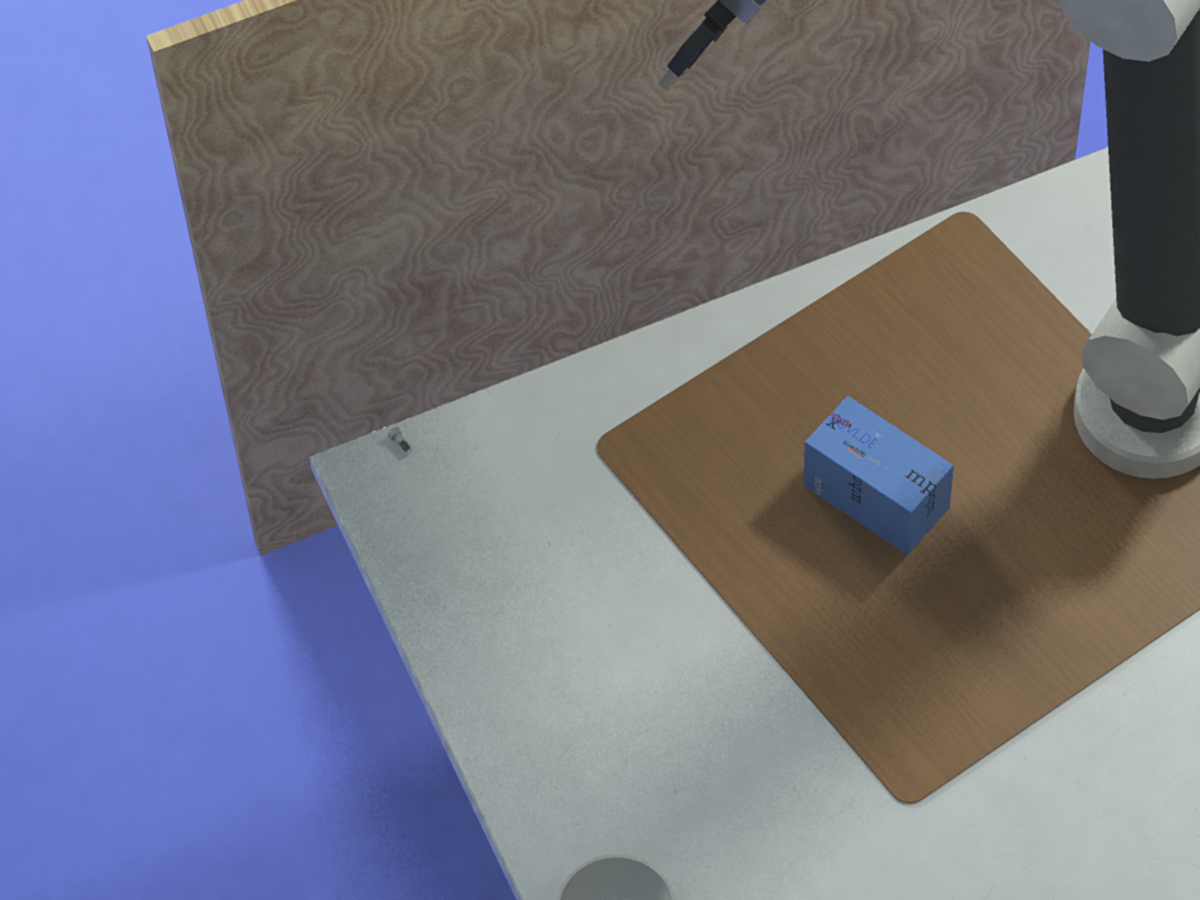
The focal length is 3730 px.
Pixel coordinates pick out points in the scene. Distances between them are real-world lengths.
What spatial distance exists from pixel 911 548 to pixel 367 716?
84.1cm

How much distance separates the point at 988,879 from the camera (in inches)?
125.63

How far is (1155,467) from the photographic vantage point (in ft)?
11.070

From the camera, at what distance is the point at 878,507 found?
333.2 centimetres

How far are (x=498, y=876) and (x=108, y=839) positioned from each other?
41.4cm

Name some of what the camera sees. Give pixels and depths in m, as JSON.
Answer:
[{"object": "box", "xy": [877, 475], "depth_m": 3.318}]

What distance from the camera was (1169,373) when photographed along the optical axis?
3.250 metres

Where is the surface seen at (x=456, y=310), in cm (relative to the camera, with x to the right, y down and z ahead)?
(-14.9, -14.5, 386.7)

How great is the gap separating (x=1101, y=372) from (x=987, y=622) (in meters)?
0.244

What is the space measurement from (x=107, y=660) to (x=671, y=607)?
2.991 feet

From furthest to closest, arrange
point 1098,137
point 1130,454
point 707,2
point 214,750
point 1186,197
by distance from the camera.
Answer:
point 1098,137 > point 214,750 > point 707,2 > point 1130,454 > point 1186,197

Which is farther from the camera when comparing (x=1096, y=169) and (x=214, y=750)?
(x=214, y=750)

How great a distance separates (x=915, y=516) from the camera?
331.3 centimetres

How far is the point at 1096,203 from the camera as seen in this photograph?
356.2cm

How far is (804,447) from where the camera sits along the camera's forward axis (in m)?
3.346

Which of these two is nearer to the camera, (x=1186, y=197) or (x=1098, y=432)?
(x=1186, y=197)

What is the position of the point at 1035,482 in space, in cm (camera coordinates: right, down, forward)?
(39.7, 3.0, 339.6)

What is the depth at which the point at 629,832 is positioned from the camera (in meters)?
3.225
